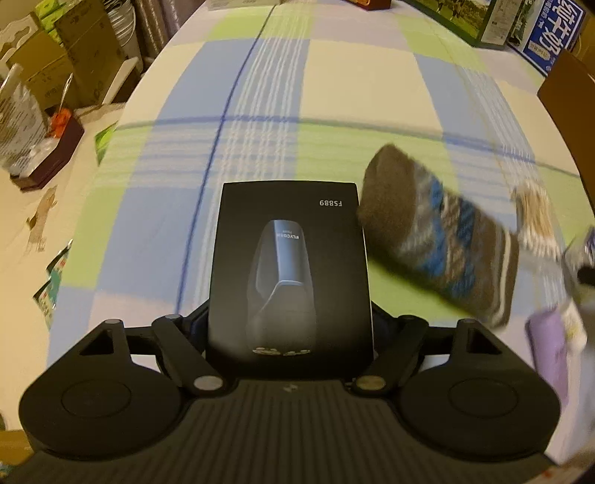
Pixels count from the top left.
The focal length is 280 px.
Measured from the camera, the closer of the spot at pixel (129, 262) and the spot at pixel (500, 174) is the spot at pixel (129, 262).
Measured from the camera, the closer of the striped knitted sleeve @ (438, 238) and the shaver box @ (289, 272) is the shaver box.
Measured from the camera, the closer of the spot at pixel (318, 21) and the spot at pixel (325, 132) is the spot at pixel (325, 132).
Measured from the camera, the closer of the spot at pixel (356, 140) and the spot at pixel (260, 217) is the spot at pixel (260, 217).
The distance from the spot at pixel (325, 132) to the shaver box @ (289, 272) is 6.2 inches.
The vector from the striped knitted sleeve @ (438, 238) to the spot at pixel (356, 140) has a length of 4.5 inches.
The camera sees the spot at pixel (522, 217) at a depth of 7.5 inches.
